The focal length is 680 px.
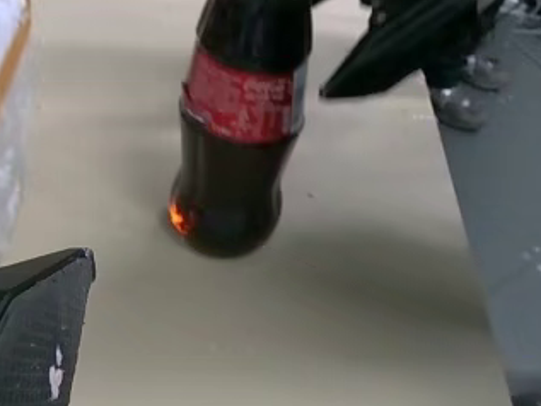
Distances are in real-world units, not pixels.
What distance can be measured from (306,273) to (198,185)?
7.1 centimetres

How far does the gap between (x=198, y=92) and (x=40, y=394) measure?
21.5 centimetres

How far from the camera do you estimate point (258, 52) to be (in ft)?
0.86

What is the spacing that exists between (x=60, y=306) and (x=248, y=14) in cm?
19.2

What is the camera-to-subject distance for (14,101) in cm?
27.9

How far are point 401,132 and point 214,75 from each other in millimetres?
203

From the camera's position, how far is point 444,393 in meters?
0.30

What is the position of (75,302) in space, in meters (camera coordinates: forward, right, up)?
(0.093, -0.027, -0.014)

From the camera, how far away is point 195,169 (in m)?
0.31

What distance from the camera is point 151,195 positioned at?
0.35 meters

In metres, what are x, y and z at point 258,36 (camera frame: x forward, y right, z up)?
(0.260, -0.005, 0.063)

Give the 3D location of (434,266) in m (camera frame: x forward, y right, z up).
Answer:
(0.356, 0.086, -0.034)

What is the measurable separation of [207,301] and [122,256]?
0.05 m

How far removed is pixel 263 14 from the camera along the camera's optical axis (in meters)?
0.26

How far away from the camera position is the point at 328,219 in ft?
1.20

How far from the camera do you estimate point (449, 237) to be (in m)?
0.38

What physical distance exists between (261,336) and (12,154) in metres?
0.14

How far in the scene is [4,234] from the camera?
296 mm
